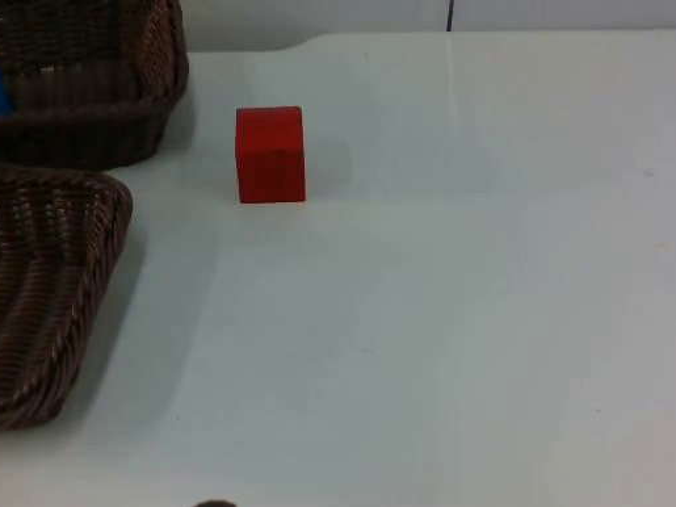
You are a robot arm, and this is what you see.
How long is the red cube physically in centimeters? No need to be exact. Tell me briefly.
Around 7 cm, longest side.
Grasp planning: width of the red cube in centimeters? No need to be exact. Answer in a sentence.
That'd be about 5 cm.
